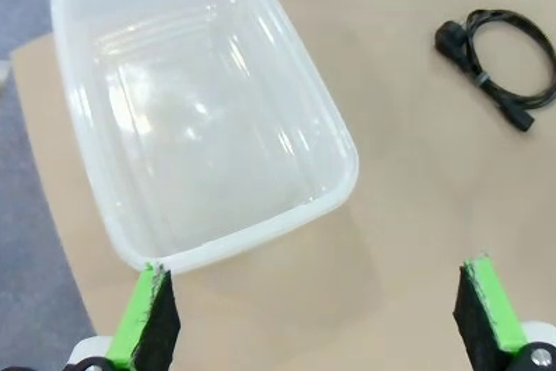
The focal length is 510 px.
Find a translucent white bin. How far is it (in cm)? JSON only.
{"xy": [216, 144], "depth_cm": 51.7}
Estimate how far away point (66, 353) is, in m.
1.159
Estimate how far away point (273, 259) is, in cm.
48.1
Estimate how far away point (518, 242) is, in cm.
52.7
